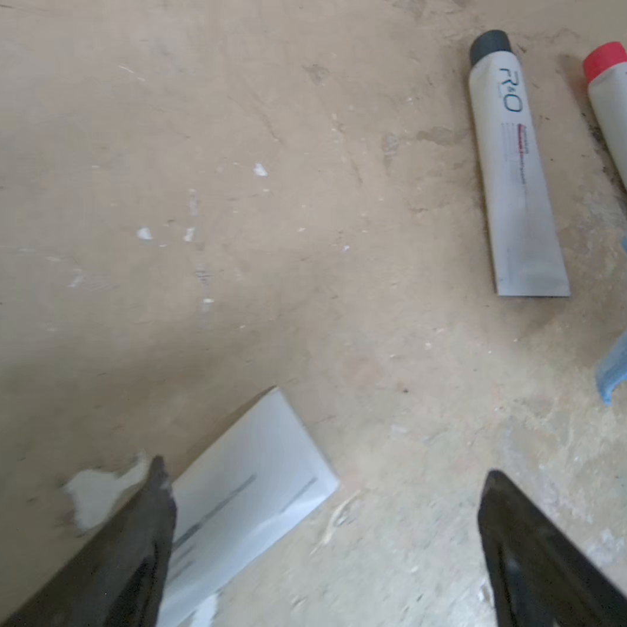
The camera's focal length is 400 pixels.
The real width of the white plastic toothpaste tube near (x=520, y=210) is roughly 1.5 inches.
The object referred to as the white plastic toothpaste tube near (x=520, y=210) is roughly 6.7 inches long.
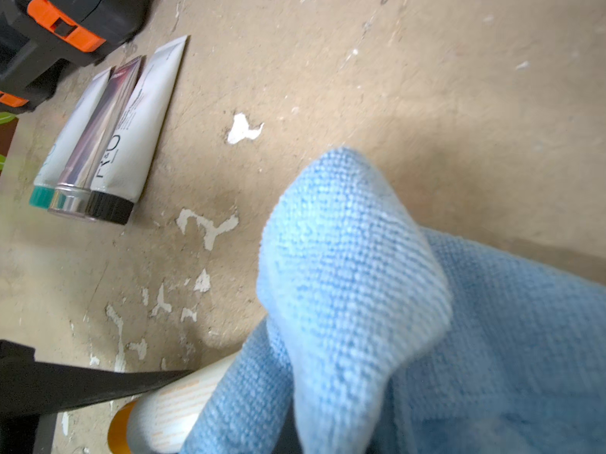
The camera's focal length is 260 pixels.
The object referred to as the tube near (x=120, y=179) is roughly 6.3 inches long.
